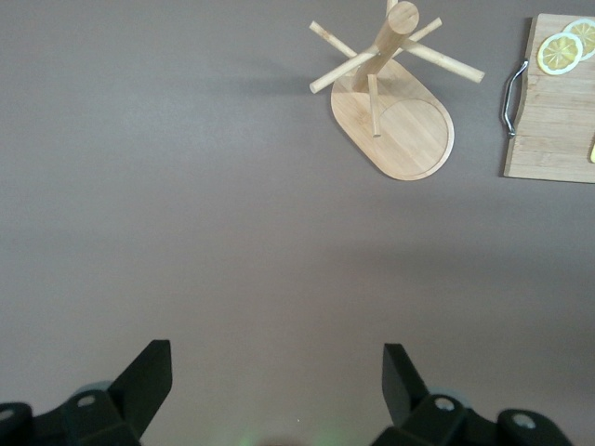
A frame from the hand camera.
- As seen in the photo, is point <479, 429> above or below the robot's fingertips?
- below
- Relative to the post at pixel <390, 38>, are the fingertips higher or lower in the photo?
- lower
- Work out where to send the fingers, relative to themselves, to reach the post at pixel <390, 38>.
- right 8.7 centimeters / up 20.9 centimeters / forward 15.9 centimeters
